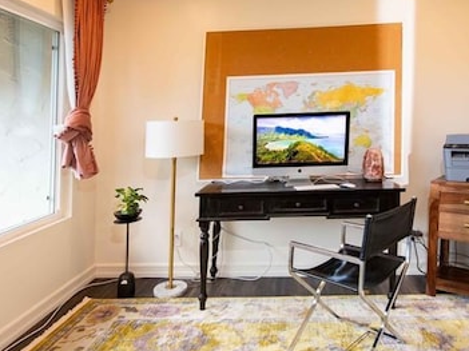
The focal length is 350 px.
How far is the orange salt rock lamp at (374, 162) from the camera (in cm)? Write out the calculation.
Endpoints: (373, 147), (373, 181)
True span ~ 26.3 cm
Span in pixels = 181 - 147 = 34 px
Depth = focal length * true span / span in pixels = 350 * 26.3 / 34 = 270.7 cm
